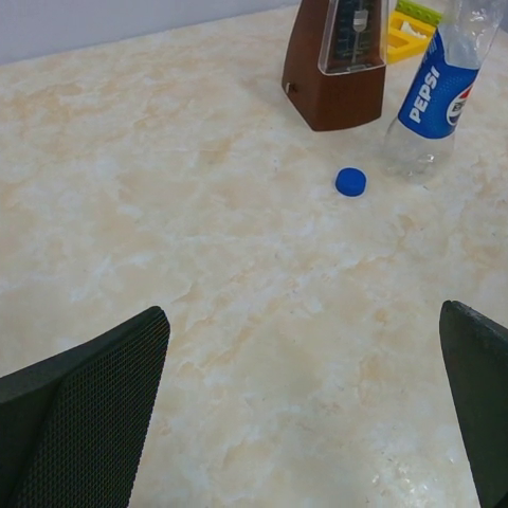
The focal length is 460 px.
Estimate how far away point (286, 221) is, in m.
0.427
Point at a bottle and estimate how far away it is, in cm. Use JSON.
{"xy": [420, 137], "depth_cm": 42.7}
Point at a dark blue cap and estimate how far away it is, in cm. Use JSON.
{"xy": [351, 179], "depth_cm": 45.6}
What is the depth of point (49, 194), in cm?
41.7
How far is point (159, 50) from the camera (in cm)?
58.3
